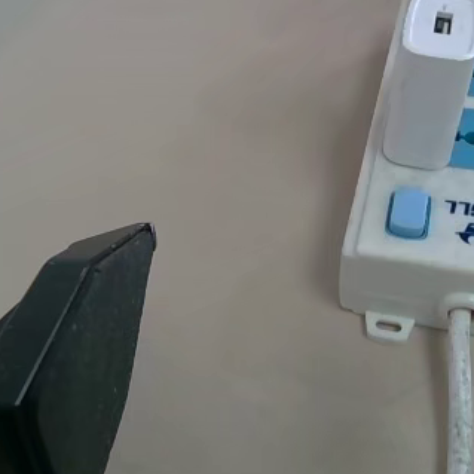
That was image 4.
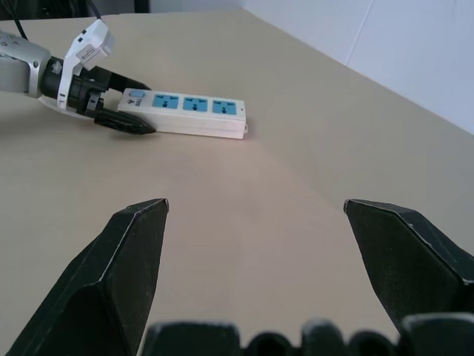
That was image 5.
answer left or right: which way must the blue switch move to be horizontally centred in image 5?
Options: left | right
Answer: right
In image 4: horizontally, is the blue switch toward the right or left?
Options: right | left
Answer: right
